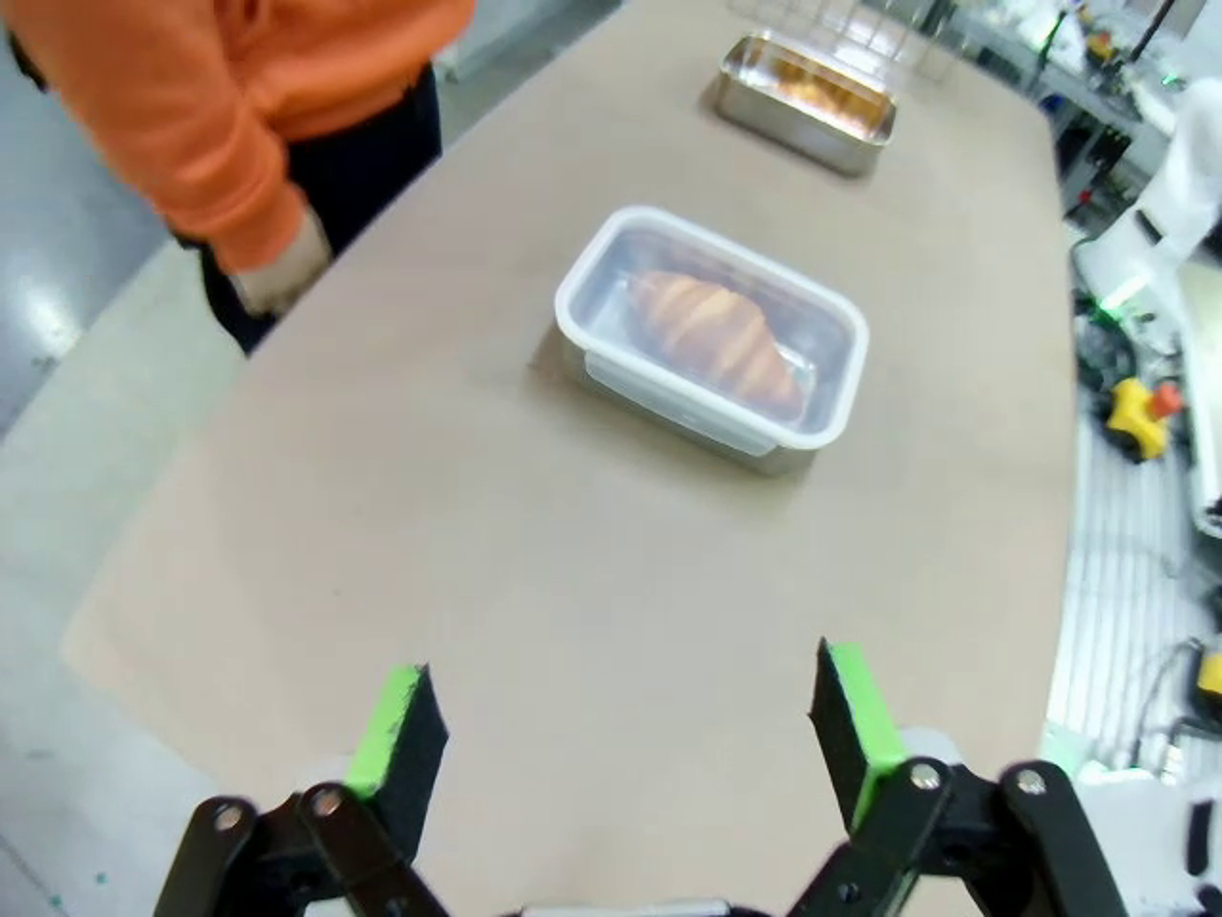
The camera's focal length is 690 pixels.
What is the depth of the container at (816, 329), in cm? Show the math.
Real span ≈ 20.1 cm
Edge pixels: (571, 271), (851, 407)
Apparent span = √((851 - 571)² + (407 - 271)²) = 311 px
Distance from the camera = focal length × real span / apparent span = 690 × 20.1 / 311 = 44.6 cm
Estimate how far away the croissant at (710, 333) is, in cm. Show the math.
Real span ≈ 12.7 cm
Edge pixels: (632, 294), (791, 374)
Apparent span = √((791 - 632)² + (374 - 294)²) = 178 px
Distance from the camera = focal length × real span / apparent span = 690 × 12.7 / 178 = 49.2 cm
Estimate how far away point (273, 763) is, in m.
0.314
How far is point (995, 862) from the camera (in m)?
0.090
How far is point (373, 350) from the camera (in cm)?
43.0
